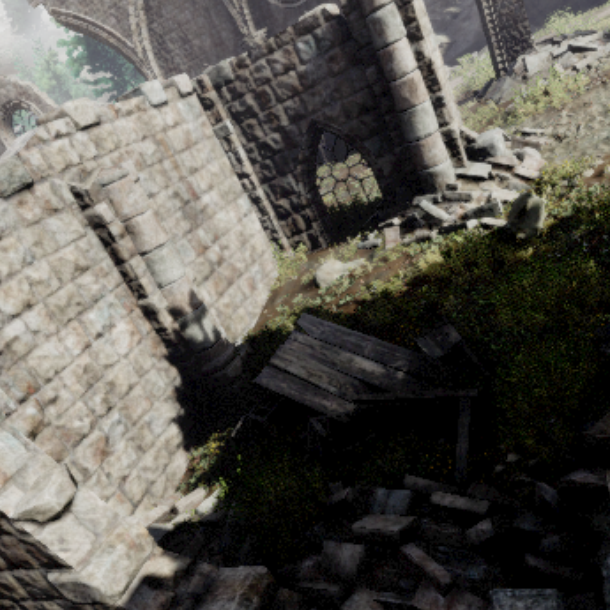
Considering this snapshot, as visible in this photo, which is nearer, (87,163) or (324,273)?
(87,163)

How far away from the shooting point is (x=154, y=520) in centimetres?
829

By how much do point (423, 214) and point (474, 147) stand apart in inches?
67.9

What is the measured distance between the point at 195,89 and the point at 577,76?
8.84m

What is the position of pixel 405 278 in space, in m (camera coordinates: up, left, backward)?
(0.48, -1.99, -11.03)

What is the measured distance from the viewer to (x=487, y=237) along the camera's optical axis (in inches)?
415

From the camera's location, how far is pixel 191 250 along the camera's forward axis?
454 inches

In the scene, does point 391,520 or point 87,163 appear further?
point 87,163

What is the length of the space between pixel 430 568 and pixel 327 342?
4.42 metres

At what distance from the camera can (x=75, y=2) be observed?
20287 millimetres

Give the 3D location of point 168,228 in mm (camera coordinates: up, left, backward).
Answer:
(1405, 2575, -11067)

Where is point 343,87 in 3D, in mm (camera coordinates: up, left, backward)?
(4537, -855, -12315)

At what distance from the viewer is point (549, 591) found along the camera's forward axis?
4.69m

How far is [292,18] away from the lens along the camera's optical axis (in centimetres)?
1850

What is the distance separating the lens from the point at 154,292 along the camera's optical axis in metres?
9.81

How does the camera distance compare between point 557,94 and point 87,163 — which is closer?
point 87,163

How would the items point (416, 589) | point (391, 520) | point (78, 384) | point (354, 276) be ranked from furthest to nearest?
1. point (354, 276)
2. point (78, 384)
3. point (391, 520)
4. point (416, 589)

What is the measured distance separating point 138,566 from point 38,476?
54.7 inches

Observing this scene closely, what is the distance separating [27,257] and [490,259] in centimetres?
729

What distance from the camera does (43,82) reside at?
65.7 meters

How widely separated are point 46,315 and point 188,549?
3.81 meters

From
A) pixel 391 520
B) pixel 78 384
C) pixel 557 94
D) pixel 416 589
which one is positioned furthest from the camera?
pixel 557 94

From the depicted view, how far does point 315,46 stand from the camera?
12.1m
